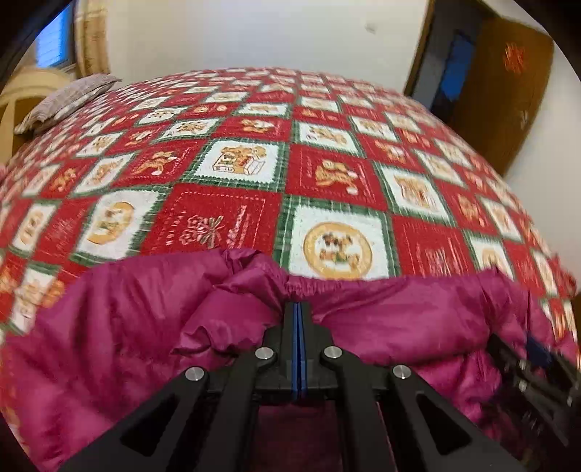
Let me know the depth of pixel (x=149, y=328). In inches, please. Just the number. 3
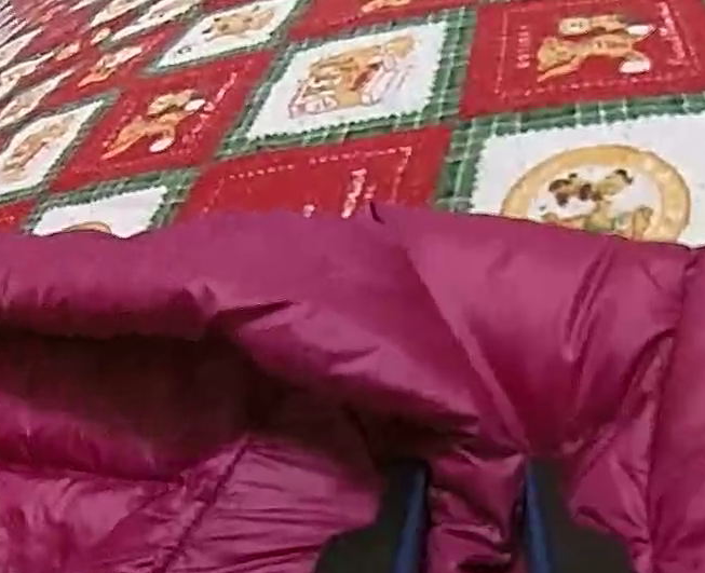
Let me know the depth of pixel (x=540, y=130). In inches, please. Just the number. 8
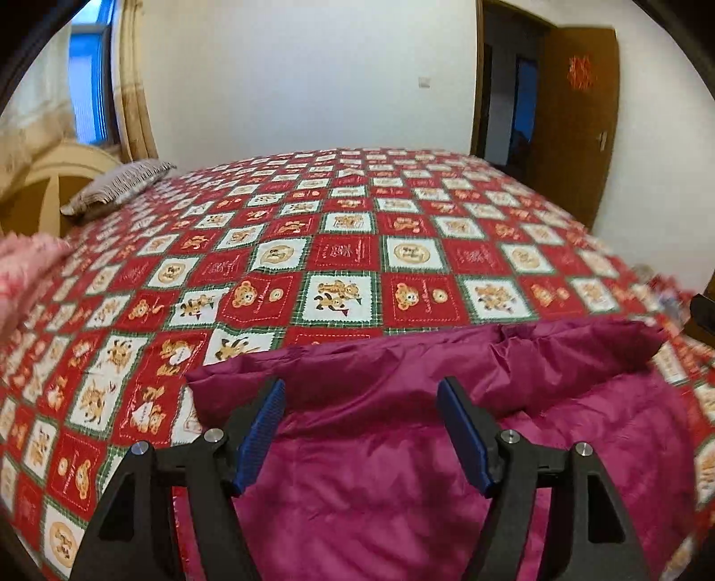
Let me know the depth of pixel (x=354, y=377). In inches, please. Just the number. 7
